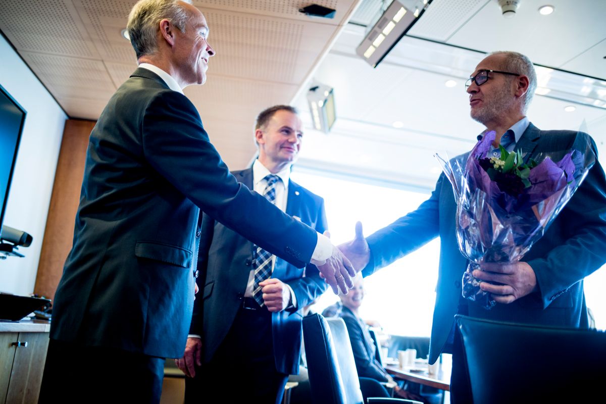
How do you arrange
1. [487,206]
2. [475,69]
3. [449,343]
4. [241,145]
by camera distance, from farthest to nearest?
[241,145] > [475,69] > [449,343] > [487,206]

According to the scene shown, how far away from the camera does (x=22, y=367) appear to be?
2.63 metres

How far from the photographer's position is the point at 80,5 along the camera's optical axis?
3203 millimetres

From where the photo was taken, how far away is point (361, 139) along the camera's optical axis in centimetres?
751

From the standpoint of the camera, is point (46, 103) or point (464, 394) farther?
point (46, 103)

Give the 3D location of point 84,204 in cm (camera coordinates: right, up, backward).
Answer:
(-61, -1, -136)

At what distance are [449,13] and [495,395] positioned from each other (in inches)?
158

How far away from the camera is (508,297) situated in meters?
1.36

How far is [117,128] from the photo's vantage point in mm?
1418

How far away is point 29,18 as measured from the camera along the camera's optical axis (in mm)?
3320

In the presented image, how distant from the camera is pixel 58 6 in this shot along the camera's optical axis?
3.21 metres

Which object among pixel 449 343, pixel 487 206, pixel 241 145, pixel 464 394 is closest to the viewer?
pixel 464 394

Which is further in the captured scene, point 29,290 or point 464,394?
point 29,290

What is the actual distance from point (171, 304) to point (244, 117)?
13.1 feet

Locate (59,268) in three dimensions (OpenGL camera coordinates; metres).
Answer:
(-2.35, -0.64, -4.68)

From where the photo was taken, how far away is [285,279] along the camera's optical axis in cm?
206

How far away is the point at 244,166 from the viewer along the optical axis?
6.86 metres

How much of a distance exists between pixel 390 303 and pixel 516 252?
774cm

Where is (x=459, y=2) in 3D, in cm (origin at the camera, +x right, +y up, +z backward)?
(131, 167, -404)

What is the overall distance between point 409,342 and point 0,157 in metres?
5.10

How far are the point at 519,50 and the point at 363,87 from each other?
1.77m

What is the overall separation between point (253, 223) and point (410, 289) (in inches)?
308

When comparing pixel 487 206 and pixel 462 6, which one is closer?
pixel 487 206
